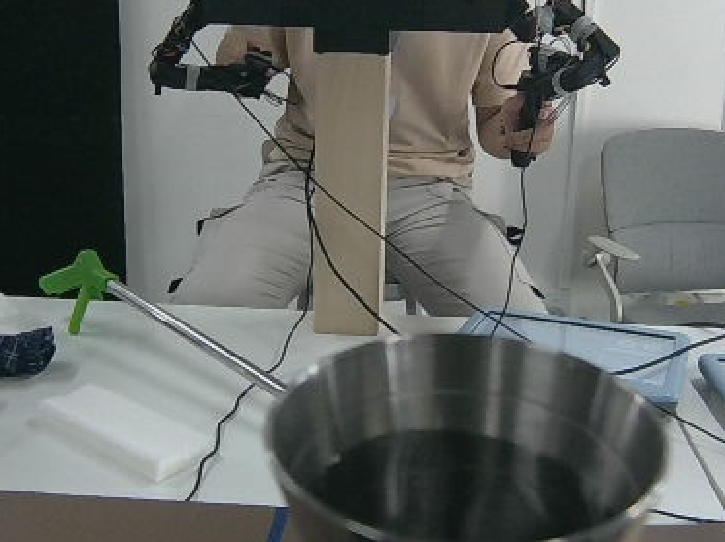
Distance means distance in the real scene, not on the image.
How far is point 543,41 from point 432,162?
1.521ft

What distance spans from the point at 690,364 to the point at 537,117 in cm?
40.1

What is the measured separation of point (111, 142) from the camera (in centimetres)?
242.8

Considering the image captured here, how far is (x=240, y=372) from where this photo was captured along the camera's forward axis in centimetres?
104.7

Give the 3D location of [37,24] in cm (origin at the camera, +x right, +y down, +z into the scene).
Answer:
(-84.1, -64.0, 232.9)

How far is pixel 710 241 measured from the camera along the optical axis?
2.369 m

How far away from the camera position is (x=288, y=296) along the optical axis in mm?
1508

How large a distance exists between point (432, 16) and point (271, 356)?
0.492 metres

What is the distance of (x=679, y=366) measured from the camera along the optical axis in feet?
3.665

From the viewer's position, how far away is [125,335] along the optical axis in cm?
127.2

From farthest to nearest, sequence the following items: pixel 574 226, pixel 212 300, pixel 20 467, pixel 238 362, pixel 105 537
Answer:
pixel 574 226 > pixel 212 300 > pixel 238 362 > pixel 20 467 > pixel 105 537

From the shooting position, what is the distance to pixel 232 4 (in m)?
1.168

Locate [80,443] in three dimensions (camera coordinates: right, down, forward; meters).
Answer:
(-0.300, 0.184, 0.978)

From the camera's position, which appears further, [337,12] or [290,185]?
[290,185]

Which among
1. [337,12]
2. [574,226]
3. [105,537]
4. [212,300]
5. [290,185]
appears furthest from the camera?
[574,226]

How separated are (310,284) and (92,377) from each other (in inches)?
18.97

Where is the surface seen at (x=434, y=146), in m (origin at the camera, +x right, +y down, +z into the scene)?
(0.135, -0.234, 1.686)

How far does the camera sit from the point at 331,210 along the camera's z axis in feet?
4.052

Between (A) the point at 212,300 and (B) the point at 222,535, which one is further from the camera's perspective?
(A) the point at 212,300

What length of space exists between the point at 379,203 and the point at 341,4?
0.879 feet

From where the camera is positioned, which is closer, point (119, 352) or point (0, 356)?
point (0, 356)

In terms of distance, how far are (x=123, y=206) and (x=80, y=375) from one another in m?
1.421

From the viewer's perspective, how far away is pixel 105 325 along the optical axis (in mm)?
1302
